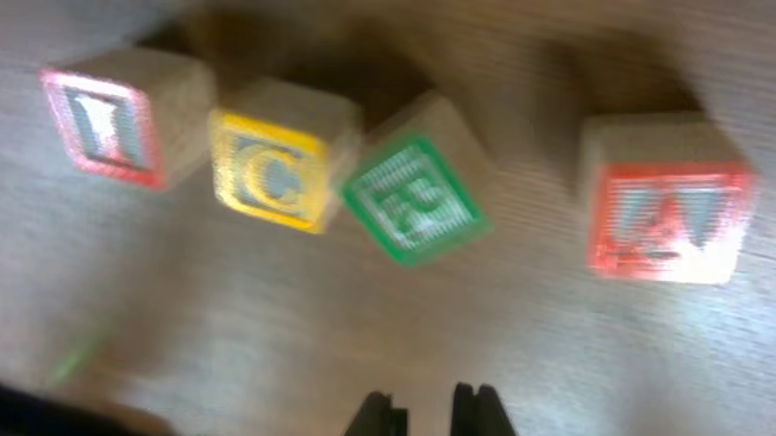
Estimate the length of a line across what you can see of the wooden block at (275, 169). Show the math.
Physical span ≈ 4.1 cm
Edge pixels: (262, 217), (300, 87)
Apparent span = √((300 - 262)² + (217 - 87)²) = 135 px
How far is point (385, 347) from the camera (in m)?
0.201
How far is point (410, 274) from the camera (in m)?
0.173
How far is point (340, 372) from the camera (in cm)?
22.0
